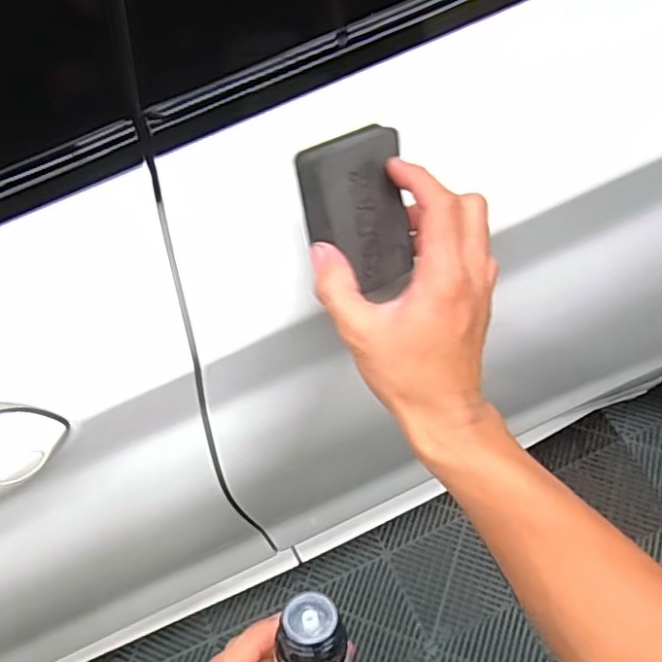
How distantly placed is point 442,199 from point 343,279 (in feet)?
0.21

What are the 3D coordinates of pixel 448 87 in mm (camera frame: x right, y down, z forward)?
(238, -489, 1269)

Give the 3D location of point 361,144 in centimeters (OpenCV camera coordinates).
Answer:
(1.5, -9.4, 31.8)

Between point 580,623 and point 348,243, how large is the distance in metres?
0.22

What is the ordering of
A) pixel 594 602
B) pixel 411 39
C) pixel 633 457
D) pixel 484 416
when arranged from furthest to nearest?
pixel 633 457 → pixel 411 39 → pixel 484 416 → pixel 594 602

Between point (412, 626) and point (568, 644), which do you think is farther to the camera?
point (412, 626)

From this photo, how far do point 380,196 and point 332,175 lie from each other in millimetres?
34

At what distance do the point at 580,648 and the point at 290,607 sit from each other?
14.2cm

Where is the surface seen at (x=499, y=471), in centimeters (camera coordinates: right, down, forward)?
(8.6, 7.2, 30.8)

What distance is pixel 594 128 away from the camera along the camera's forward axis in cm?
112.9

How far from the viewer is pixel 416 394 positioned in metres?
0.32

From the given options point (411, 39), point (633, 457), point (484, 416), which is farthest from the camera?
point (633, 457)

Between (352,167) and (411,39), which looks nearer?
(352,167)

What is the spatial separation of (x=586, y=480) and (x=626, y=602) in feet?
3.68

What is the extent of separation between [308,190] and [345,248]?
36 mm

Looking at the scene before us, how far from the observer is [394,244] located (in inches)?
14.04

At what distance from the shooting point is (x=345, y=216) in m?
0.33

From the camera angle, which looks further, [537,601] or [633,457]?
[633,457]

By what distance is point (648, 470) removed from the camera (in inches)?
51.40

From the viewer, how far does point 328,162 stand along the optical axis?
1.022 ft

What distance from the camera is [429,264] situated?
0.31 metres

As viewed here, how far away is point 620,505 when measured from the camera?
1.29m

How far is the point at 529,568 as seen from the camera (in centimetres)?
29.9
